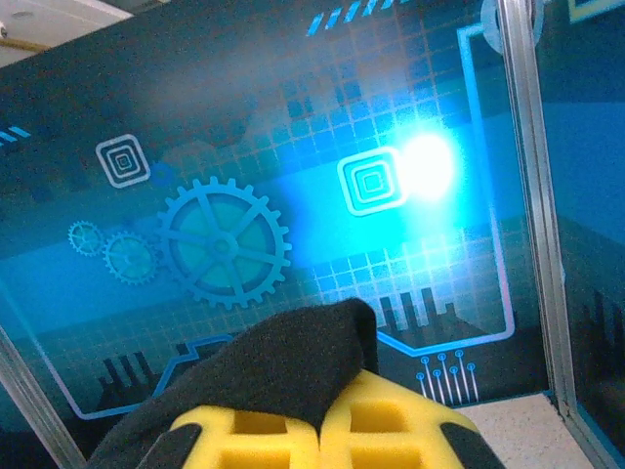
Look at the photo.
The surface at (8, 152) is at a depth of 75 cm.
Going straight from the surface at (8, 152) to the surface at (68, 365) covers 51 cm.
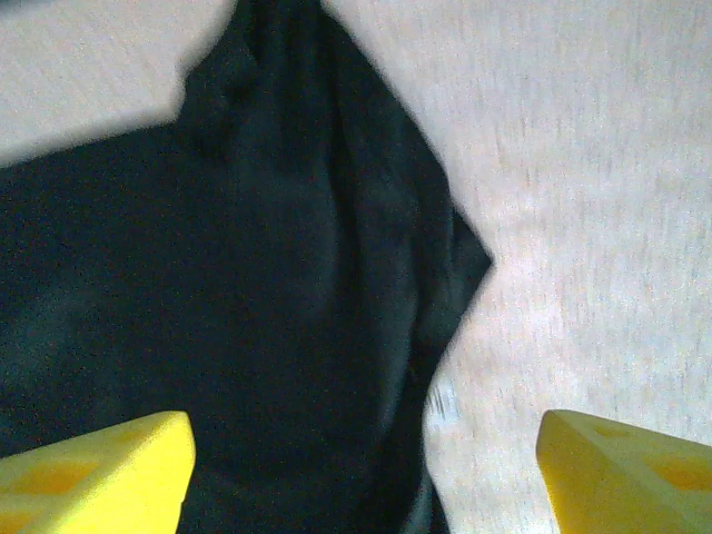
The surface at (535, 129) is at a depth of 30 cm.
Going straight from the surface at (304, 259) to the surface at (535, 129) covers 19 cm.
